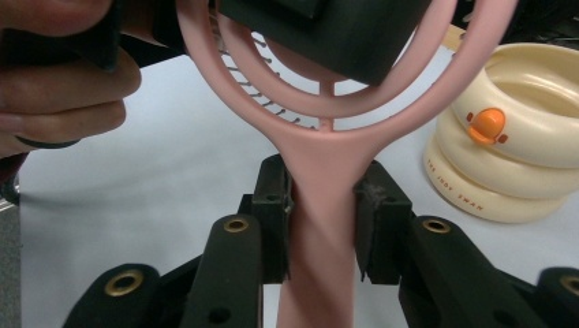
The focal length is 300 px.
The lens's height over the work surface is 20.9 centimeters.
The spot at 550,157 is 7.9 centimeters above the work surface.
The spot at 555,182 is 5.7 centimeters above the work surface.
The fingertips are 11.9 centimeters off the work surface.
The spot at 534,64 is 8.4 centimeters above the work surface.
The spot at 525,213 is 2.1 centimeters above the work surface.
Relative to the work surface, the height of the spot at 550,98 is 6.3 centimeters.
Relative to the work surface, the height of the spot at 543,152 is 8.2 centimeters.
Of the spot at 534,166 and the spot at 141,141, the spot at 141,141 is lower.
